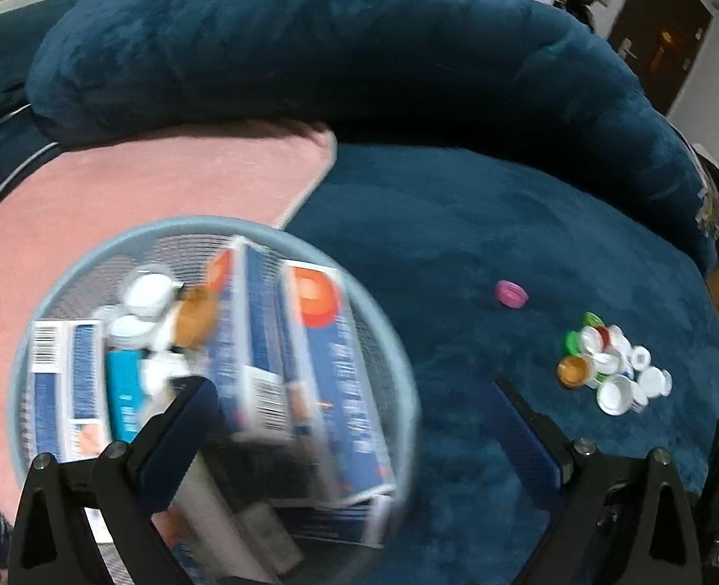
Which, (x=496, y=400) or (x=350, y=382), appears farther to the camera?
(x=350, y=382)

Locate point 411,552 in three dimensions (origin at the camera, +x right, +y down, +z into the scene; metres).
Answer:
(0.037, 0.182, 0.167)

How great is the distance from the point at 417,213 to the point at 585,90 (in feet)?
1.23

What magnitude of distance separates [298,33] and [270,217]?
0.24 m

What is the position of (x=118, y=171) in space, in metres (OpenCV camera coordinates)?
(-0.329, -0.165, 0.323)

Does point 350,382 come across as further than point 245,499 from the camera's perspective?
Yes

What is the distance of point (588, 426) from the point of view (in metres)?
0.23

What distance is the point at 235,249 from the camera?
0.19 m

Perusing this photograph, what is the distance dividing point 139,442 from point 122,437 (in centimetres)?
10.1

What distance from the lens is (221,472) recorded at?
104 millimetres

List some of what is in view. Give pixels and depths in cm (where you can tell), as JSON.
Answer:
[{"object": "pink blanket", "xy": [158, 188], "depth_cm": 31.3}, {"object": "grey mesh basket", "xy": [189, 223]}, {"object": "big blue bolster", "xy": [355, 47], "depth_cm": 30.3}]

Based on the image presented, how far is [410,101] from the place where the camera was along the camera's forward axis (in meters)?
0.38

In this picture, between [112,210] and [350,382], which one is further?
[112,210]

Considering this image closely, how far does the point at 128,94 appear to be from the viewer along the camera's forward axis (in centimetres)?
29.7

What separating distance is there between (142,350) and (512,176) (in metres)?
0.55

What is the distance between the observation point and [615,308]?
343 millimetres

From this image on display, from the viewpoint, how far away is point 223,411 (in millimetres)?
127

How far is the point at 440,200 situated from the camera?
39.6 cm
